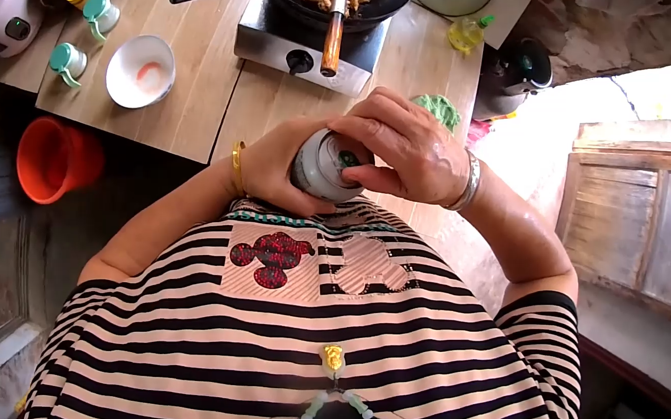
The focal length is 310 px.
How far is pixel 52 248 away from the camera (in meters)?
1.084

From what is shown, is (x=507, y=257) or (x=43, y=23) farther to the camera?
(x=43, y=23)

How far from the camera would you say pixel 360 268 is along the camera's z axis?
0.216 metres

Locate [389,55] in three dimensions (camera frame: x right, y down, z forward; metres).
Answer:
(0.142, -0.383, 0.707)

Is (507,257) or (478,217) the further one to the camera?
(507,257)

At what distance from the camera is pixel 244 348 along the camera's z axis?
0.150 meters

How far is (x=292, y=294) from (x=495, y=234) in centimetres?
21.8

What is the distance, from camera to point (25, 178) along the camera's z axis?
28.75 inches

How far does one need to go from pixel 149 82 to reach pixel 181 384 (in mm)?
714

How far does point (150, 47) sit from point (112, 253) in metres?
0.519

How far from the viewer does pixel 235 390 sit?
0.432 ft

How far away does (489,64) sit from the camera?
88.7 centimetres

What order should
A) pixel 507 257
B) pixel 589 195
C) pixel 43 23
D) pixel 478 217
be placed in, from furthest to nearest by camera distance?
pixel 589 195 → pixel 43 23 → pixel 507 257 → pixel 478 217

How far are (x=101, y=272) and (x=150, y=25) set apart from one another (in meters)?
0.643

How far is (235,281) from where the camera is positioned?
18.6 cm

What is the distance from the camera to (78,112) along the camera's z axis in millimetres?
552

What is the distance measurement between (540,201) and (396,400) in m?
2.064

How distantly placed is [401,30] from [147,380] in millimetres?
858

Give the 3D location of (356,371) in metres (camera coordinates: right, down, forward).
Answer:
(0.013, 0.089, 0.156)

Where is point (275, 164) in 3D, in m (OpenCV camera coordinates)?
(-0.054, -0.040, 0.272)

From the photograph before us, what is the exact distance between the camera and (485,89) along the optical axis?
3.104ft

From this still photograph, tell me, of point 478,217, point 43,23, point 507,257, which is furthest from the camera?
point 43,23
